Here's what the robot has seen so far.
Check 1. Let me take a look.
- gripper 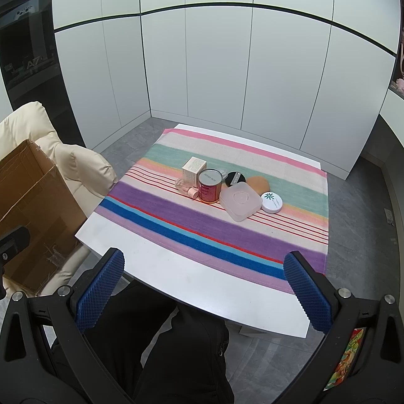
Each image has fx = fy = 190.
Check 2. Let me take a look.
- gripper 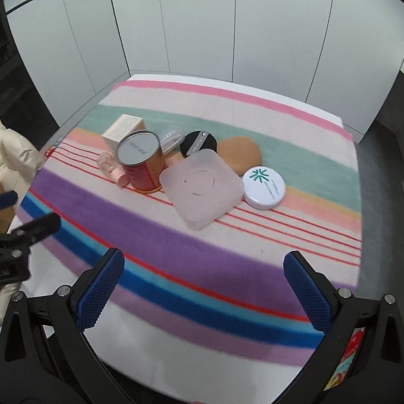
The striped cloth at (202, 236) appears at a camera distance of 0.215 m.
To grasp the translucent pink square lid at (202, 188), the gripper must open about 0.082 m.
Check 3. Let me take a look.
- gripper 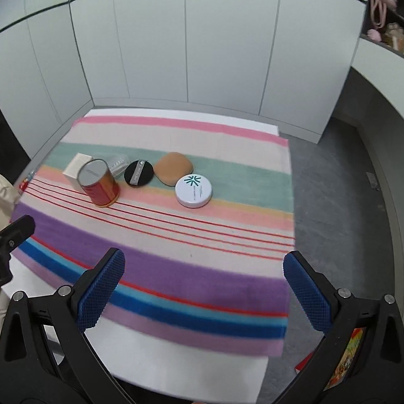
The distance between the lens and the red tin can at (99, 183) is 0.253 m.
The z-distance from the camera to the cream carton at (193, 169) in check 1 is 0.455 m.
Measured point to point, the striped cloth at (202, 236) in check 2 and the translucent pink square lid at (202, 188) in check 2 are 0.055 m apart.
